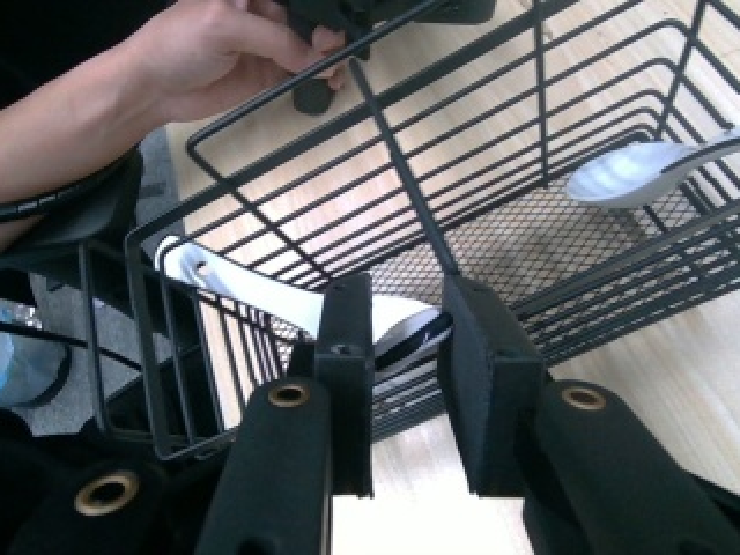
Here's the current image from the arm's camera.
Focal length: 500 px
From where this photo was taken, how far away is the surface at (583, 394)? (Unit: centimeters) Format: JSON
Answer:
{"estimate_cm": 7.2}
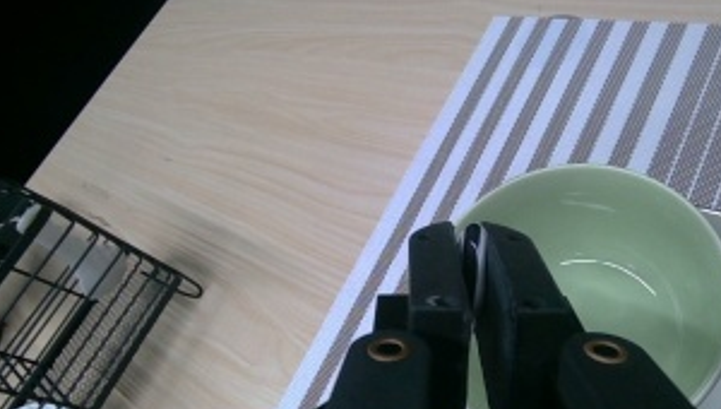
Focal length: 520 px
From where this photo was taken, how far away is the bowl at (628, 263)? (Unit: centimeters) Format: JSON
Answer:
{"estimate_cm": 23.5}
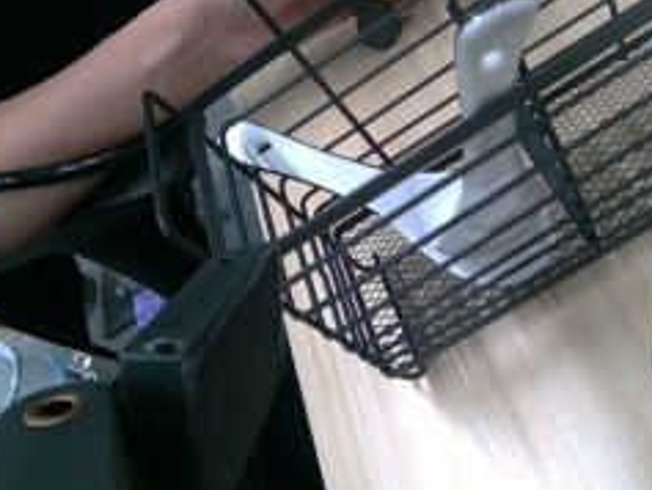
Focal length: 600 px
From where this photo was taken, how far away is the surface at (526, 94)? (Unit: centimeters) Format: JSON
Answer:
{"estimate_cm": 13.8}
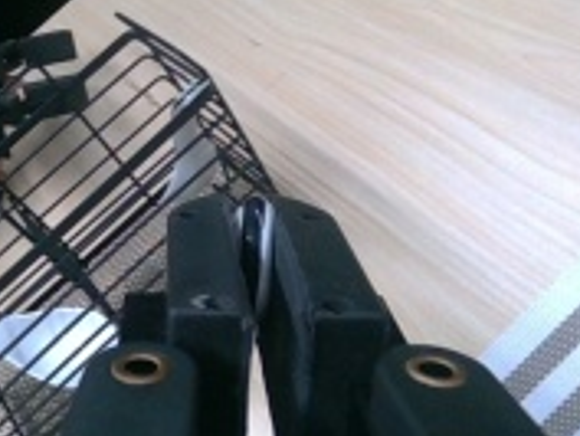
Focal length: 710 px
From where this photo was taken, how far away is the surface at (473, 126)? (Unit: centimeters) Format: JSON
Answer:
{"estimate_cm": 41.4}
